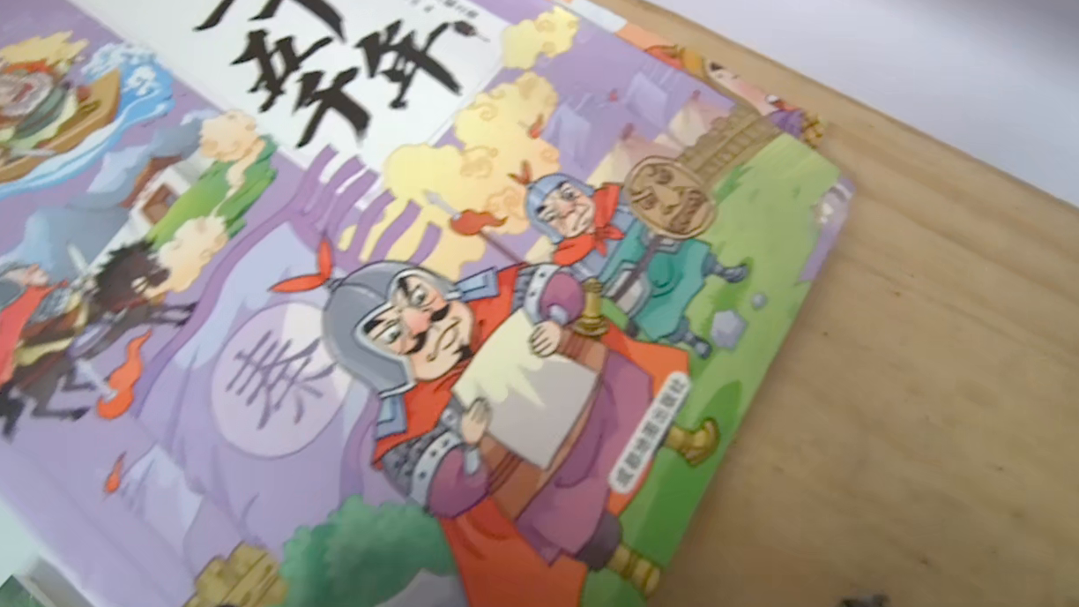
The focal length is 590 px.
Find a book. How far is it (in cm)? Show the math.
Position in the image: (326, 259)
Edge pixels: (53, 555), (604, 9)
Size in pixels = sqrt((604 - 53)^2 + (555 - 9)^2) = 776 px
Real size: about 18.3 cm
Distance from the camera = focal length * real size / size in pixels = 590 * 18.3 / 776 = 13.9 cm
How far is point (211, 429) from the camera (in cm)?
12.0
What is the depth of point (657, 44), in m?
0.177
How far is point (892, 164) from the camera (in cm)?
17.5
